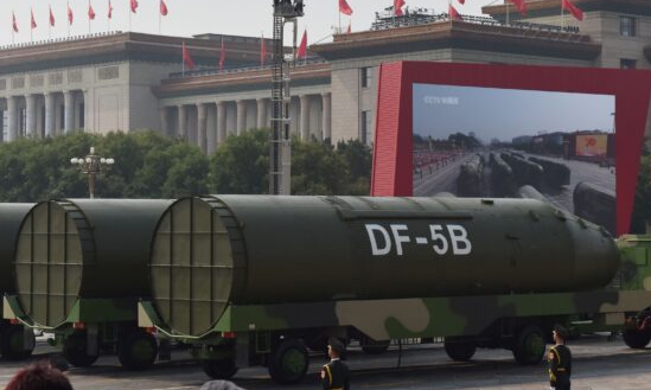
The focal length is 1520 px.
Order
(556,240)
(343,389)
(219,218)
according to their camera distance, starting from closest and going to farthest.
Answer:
(343,389) → (219,218) → (556,240)

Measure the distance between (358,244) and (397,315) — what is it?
1.88m

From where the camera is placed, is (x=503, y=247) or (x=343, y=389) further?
(x=503, y=247)

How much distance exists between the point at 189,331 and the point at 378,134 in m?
46.4

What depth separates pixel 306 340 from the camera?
3162 cm

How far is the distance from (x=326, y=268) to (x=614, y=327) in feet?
31.2

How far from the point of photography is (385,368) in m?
35.7

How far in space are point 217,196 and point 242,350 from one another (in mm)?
3096

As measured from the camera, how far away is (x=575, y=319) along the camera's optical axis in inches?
1429

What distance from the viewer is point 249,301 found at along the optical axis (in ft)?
97.5

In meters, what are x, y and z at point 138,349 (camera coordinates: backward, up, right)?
(-34.43, -3.49, -4.24)

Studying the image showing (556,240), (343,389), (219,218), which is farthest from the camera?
(556,240)

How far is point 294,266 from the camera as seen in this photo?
30.1 meters

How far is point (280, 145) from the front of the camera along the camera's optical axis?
59519 mm

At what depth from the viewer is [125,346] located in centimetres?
3423

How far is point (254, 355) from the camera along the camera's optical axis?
3059 centimetres

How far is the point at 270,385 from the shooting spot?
31173mm

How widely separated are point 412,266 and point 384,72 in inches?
1805

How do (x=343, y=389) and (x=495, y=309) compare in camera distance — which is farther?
(x=495, y=309)

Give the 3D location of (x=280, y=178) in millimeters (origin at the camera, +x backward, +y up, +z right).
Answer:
(-59035, 643, -1746)

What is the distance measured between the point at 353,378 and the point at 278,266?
436 centimetres

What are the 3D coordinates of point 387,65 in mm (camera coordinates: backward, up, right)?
(-77140, 6543, 3121)
